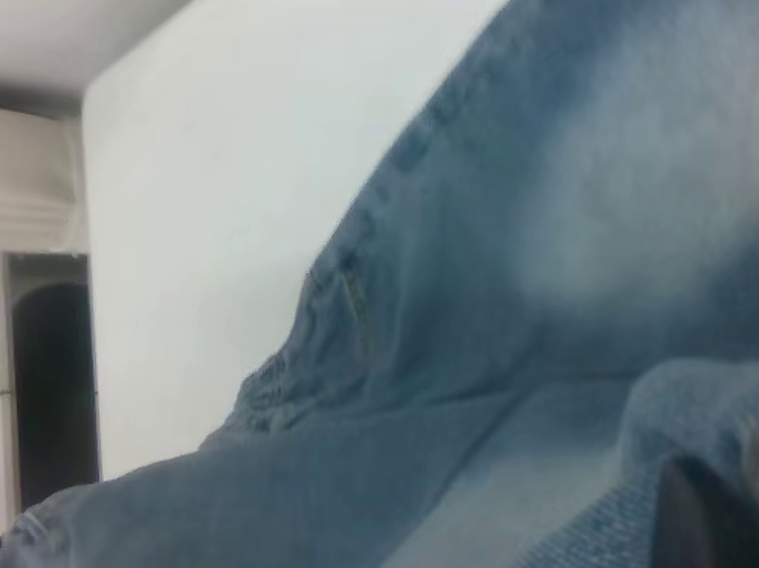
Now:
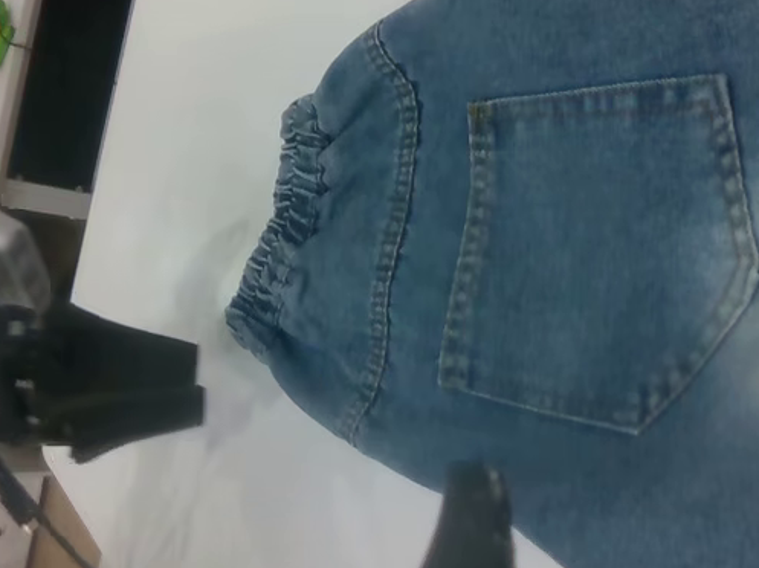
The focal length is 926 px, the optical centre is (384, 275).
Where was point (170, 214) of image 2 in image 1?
[170, 455]
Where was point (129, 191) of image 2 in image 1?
[132, 453]
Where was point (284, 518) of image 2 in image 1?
out of view
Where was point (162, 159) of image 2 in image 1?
[151, 415]
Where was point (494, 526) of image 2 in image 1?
on the gripper
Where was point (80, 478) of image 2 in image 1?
out of view
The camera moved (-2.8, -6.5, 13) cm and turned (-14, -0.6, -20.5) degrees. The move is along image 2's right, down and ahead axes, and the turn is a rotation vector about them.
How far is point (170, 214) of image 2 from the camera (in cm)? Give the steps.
Match in image 1: (170, 455)
Lens distortion: small
Without the rotation = (170, 455) rotated by (14, 0.6, 20.5) degrees = (173, 148)
Disparity in y = 148 - 214 = -66 px
Pixels from centre = 148 - 275 = -127 px
Depth = (focal length * move down - pixels from centre * move ahead) / disparity = (926 * (-6.5) - (-127) * 13) / (-66) = (-6019 - (-1651)) / (-66) = -4368 / (-66) = 66.2 cm
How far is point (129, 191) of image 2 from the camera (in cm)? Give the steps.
Match in image 1: (132, 453)
Lens distortion: small
Without the rotation = (132, 453) rotated by (14, 0.6, 20.5) degrees = (137, 132)
Disparity in y = 132 - 191 = -59 px
Pixels from centre = 132 - 275 = -143 px
Depth = (focal length * move down - pixels from centre * move ahead) / disparity = (926 * (-6.5) - (-143) * 13) / (-59) = (-6019 - (-1859)) / (-59) = -4160 / (-59) = 70.5 cm
